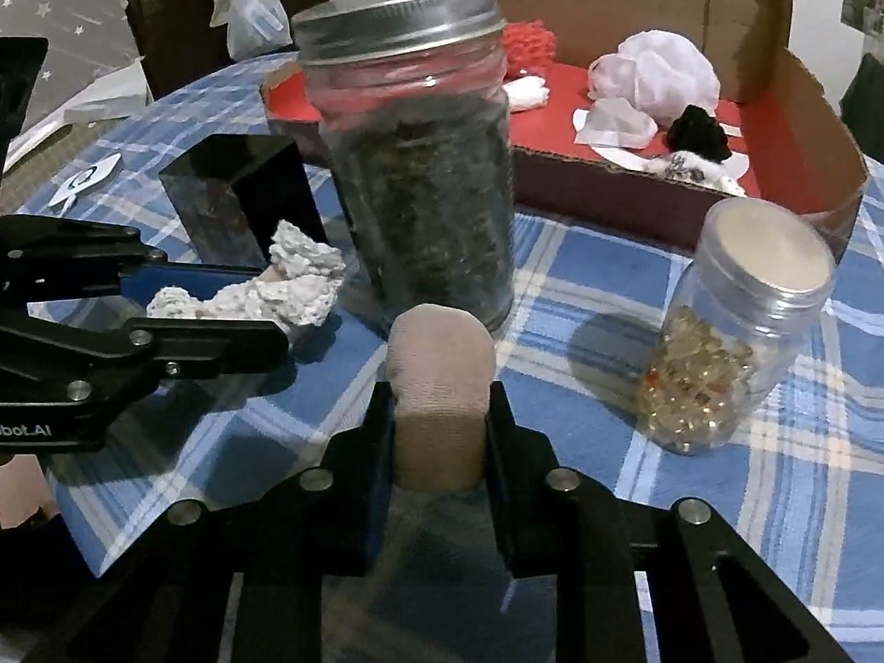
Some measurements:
Query: check: width of the beige sock at (440, 352) < 4.9 centimeters? True or false?
Result: True.
Query: Do you think the beige sock at (440, 352) or the small jar at (750, 297) is closer to the camera?
Result: The small jar.
Query: What's the camera's distance to the grey lid at (440, 14) (cm)?
Result: ~8.2 centimeters.
